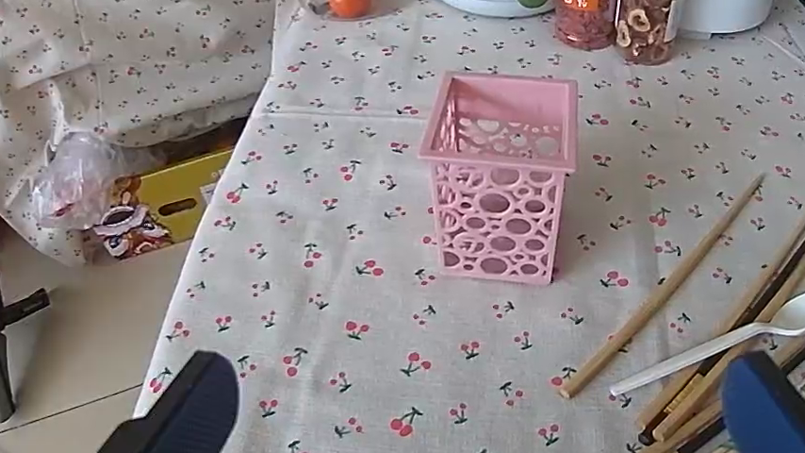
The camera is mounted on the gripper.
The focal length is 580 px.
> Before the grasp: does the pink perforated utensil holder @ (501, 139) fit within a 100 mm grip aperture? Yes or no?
yes
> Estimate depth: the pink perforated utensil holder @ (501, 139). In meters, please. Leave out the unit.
0.350
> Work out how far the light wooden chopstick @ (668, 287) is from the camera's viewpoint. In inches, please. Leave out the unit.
13.2
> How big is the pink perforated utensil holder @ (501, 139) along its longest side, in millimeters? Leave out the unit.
119
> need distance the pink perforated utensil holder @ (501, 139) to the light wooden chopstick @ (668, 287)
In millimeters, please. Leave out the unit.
136
